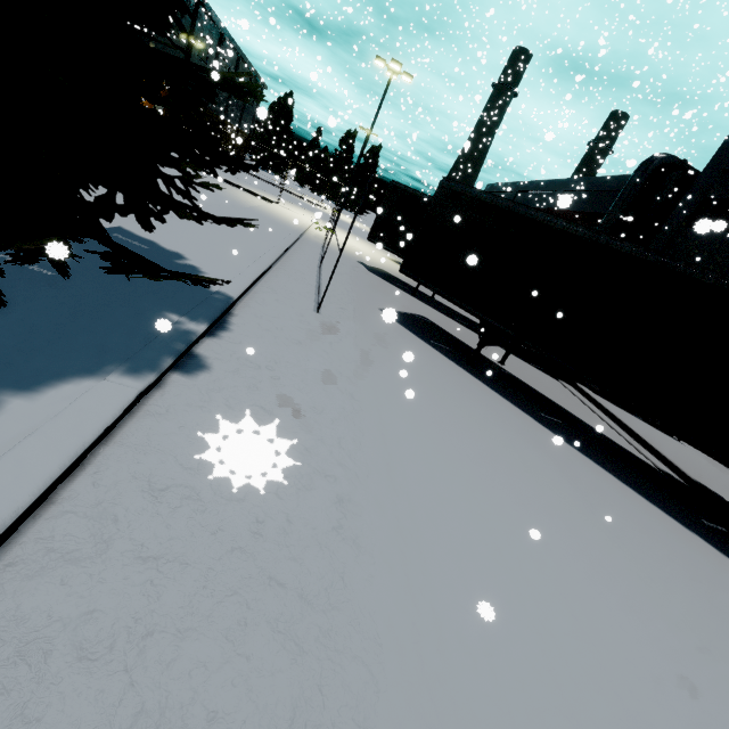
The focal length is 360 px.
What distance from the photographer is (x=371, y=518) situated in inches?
146

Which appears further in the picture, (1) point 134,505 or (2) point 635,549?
(2) point 635,549

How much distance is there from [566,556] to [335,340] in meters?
5.13

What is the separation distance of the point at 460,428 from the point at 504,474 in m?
1.08

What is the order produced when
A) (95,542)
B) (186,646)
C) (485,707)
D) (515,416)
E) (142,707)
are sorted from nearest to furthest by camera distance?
(142,707) → (186,646) → (95,542) → (485,707) → (515,416)

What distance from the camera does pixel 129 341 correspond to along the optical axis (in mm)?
4156

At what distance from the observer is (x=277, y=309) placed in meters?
7.54

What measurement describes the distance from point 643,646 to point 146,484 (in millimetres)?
5062

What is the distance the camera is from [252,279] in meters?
7.96

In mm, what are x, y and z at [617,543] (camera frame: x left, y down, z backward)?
(-3697, 2617, -5316)

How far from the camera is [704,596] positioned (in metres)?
5.07

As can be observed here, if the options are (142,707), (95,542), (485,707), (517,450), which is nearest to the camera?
(142,707)

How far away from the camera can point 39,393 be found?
302 cm

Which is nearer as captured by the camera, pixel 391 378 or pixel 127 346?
pixel 127 346

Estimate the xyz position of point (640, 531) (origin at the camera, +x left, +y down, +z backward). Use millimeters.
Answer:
(-4520, 2731, -5965)

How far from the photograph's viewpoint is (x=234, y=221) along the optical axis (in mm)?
5348

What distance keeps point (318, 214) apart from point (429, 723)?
283 inches

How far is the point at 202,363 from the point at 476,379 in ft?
22.8

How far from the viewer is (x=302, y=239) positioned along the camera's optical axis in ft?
55.3

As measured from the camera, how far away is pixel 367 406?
5789 millimetres

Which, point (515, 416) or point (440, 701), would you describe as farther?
point (515, 416)

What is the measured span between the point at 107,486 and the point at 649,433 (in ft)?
45.2

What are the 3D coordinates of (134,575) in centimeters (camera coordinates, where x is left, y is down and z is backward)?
(145, 133, -230)
